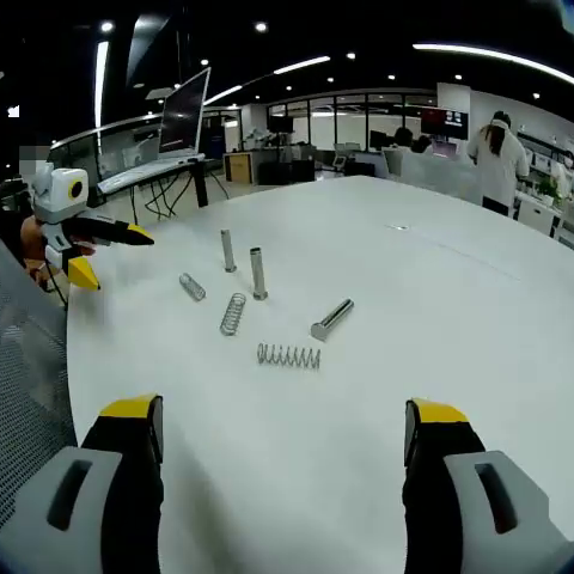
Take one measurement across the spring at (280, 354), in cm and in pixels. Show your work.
True span ≈ 5.5 cm
Edges: (257, 353), (320, 358)
Apparent span = sqrt((320 - 257)^2 + (358 - 353)^2) = 63 px
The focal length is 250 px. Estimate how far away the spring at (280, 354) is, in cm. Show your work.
Distance = focal length * true span / apparent span = 250 * 5.5 / 63 = 21.8 cm
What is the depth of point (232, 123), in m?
5.12
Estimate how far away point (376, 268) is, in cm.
33.2
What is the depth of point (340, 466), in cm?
12.8
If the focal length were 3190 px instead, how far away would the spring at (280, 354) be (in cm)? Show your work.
Distance = focal length * true span / apparent span = 3190 * 5.5 / 63 = 278.5 cm
